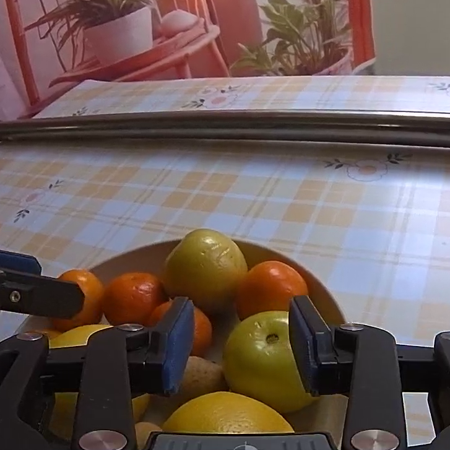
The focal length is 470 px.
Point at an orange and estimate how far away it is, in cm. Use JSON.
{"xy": [269, 286], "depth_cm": 21.9}
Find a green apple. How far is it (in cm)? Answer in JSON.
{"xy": [259, 361], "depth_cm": 17.9}
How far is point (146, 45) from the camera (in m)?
0.849
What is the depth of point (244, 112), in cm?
40.3
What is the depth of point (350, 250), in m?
0.278
